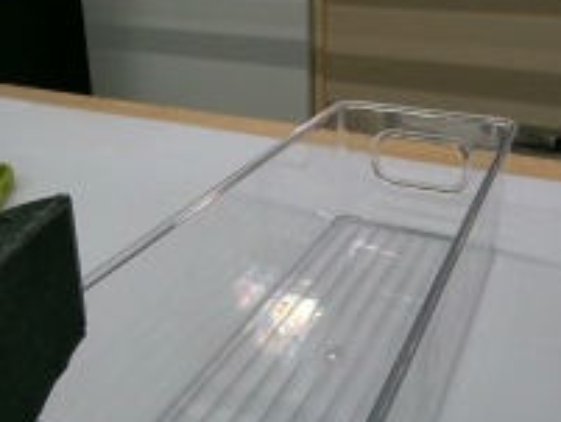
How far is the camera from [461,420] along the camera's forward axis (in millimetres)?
222

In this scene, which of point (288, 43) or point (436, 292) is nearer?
point (436, 292)

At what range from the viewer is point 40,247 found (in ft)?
0.276

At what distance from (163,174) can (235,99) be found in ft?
4.288

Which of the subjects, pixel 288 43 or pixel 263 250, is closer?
pixel 263 250

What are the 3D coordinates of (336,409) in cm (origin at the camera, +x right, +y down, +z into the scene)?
(2.1, 7.4, 22.9)

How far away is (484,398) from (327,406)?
0.196 ft

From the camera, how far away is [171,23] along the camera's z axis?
1702 mm

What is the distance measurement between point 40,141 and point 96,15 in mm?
1450

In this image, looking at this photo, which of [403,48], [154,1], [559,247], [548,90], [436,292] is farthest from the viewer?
[154,1]

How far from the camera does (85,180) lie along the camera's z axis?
0.435 m

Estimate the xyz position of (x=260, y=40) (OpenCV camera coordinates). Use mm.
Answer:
(-51, -455, 1601)

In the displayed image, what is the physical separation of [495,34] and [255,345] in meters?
1.273

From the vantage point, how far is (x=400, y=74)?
1488 mm

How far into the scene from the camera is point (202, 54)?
5.570ft

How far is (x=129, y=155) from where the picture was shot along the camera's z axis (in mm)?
475

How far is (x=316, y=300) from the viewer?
0.291m

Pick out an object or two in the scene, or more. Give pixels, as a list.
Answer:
- tray [422,146]
